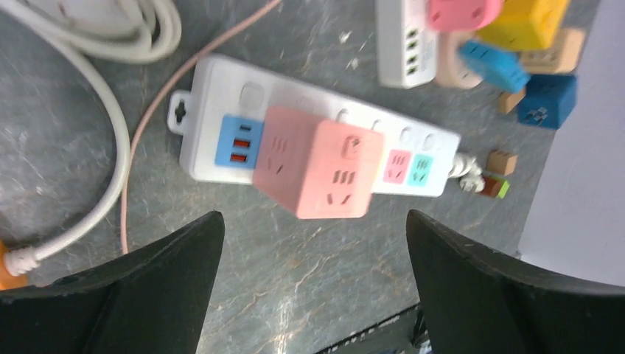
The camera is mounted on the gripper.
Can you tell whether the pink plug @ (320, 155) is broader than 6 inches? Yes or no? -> No.
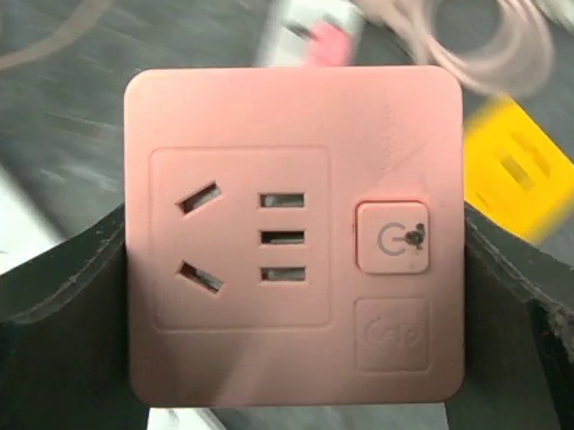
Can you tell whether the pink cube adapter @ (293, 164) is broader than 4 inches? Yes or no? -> No.
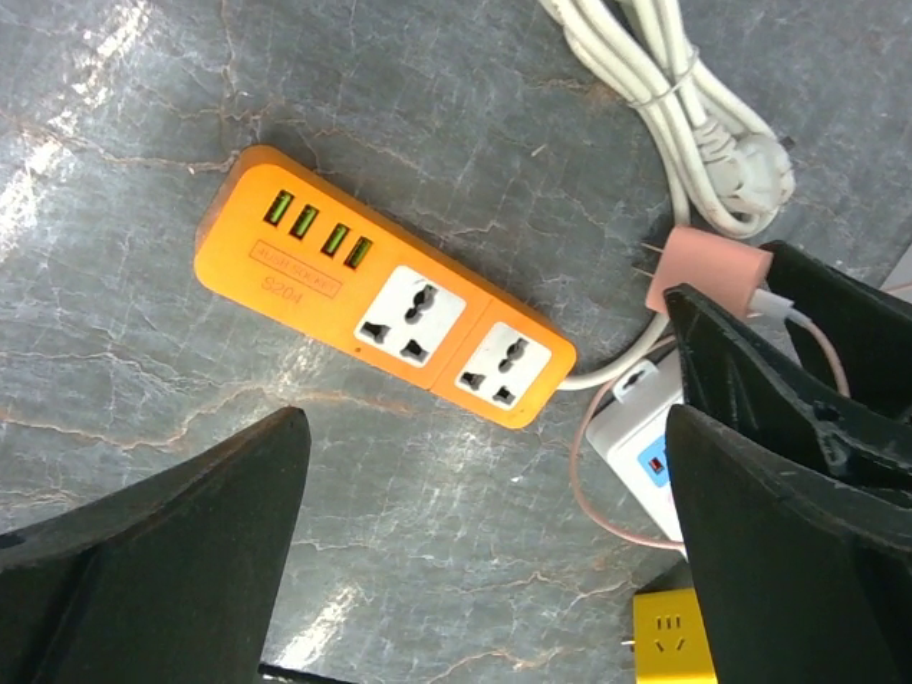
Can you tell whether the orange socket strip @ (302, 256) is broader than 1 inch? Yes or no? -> Yes.
